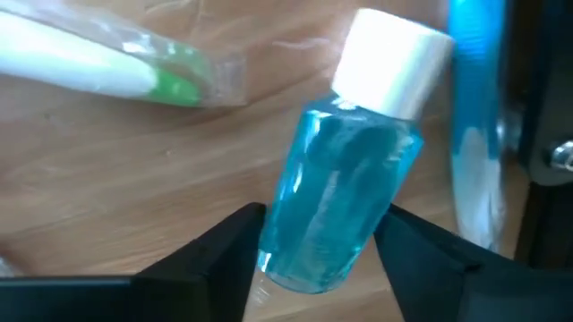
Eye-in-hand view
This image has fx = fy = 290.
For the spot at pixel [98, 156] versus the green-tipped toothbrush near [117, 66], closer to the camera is the green-tipped toothbrush near [117, 66].
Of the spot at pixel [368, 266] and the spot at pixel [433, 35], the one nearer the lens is the spot at pixel [433, 35].
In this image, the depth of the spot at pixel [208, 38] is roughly 84 millimeters.
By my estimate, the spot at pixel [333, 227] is 81 millimeters from the camera.
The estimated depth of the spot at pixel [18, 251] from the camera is 109 millimeters.
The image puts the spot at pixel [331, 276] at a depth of 89 millimeters.
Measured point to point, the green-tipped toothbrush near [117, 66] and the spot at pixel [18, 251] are 91 millimeters apart.
